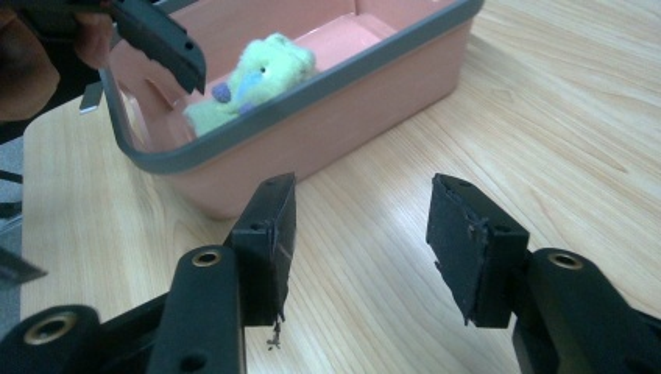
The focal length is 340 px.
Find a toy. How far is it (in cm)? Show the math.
Position in the image: (276, 63)
Endpoints: (184, 113), (301, 48)
Apparent size = sqrt((301 - 184)^2 + (113 - 48)^2) = 134 px
True size ≈ 10.9 cm
Depth = focal length * true size / apparent size = 340 * 10.9 / 134 = 27.7 cm
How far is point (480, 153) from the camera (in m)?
0.250
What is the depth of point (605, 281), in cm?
6.2
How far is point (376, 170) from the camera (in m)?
0.258
